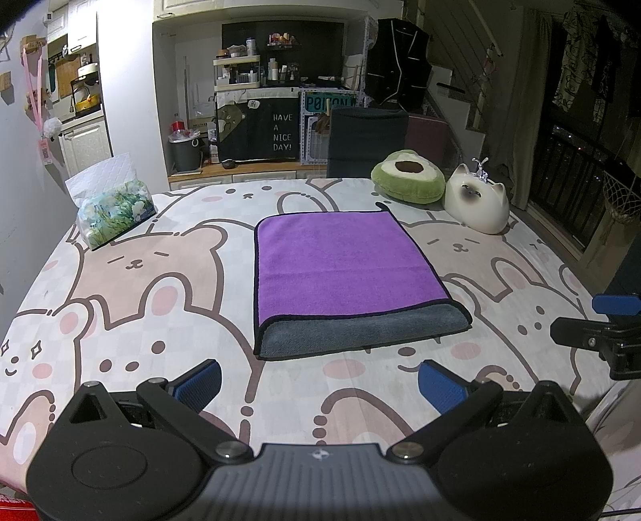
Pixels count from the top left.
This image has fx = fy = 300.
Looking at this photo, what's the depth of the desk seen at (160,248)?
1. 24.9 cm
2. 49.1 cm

2.

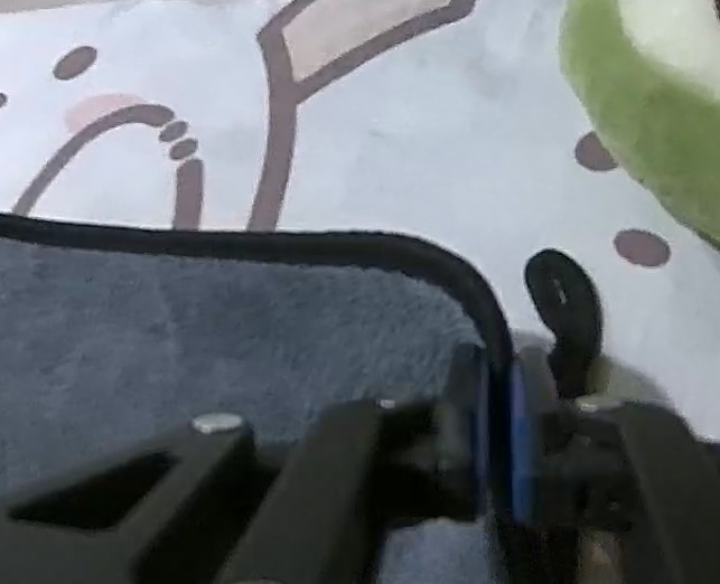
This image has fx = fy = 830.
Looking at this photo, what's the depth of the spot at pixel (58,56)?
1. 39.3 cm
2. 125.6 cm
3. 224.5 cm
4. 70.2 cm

1.

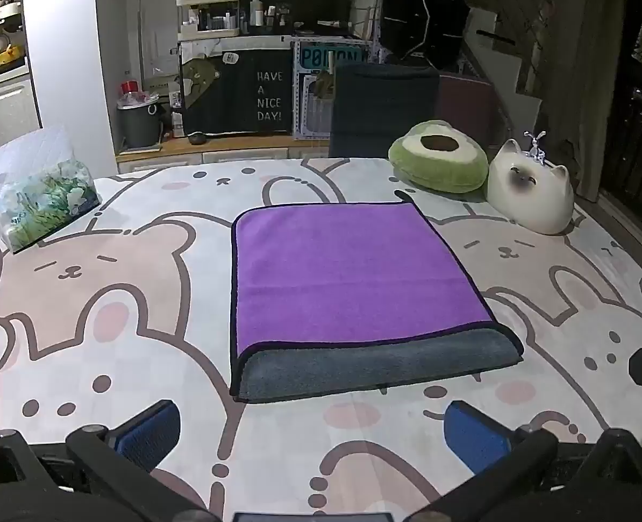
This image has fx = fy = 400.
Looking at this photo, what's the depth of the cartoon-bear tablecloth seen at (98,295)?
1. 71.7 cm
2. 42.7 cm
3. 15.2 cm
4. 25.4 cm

2.

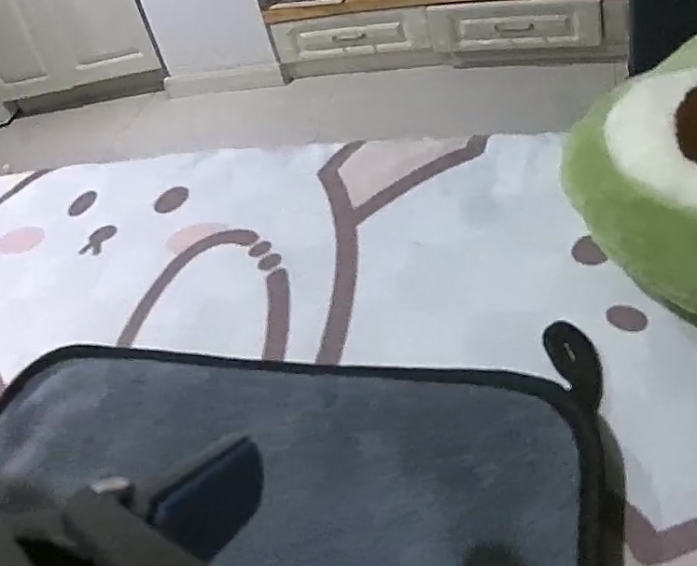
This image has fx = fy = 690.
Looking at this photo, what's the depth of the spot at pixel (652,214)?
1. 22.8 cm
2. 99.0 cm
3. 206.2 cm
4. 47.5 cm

1.

